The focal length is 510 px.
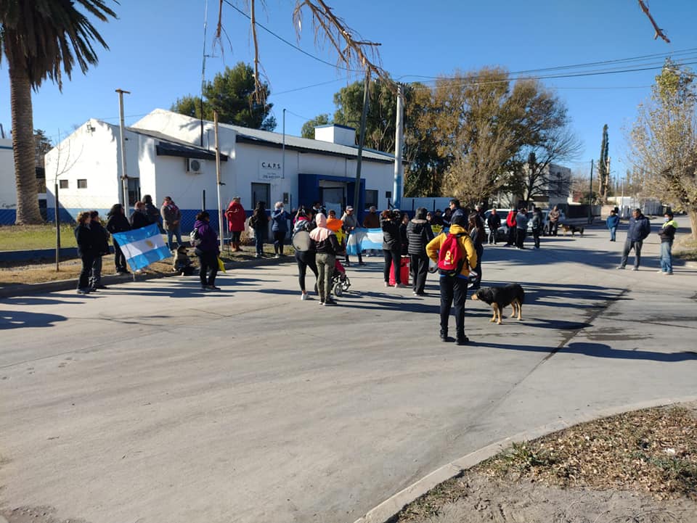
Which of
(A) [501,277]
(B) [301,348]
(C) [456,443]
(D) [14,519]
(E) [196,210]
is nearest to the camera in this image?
(D) [14,519]

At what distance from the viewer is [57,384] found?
215 inches

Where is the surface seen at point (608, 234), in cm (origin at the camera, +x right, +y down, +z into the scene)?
(1714, -177, 3338)

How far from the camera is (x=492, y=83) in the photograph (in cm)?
4428

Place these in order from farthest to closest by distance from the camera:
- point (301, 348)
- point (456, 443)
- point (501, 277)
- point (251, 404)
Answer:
1. point (501, 277)
2. point (301, 348)
3. point (251, 404)
4. point (456, 443)

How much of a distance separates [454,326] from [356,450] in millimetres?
4585

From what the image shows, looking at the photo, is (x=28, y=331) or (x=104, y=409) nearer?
(x=104, y=409)

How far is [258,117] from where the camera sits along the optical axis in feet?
141

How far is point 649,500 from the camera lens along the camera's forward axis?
127 inches

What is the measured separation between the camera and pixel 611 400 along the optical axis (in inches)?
204

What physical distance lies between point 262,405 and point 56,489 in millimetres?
1882

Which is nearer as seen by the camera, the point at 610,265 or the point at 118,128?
the point at 610,265

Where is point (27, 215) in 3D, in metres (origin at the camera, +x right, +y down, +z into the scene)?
(-13.71, -1.95, 21.62)

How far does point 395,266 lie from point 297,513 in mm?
8790

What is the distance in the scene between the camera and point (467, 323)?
27.9ft

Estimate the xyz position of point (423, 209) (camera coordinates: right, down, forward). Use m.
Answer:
(1.58, -1.09, 10.68)

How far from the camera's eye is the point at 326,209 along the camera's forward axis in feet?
78.3

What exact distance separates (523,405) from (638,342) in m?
3.63

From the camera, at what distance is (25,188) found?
71.1 feet

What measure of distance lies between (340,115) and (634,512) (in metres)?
49.7

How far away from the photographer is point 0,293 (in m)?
10.2

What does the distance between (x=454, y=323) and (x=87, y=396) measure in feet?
18.6

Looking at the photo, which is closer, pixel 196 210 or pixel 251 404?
pixel 251 404
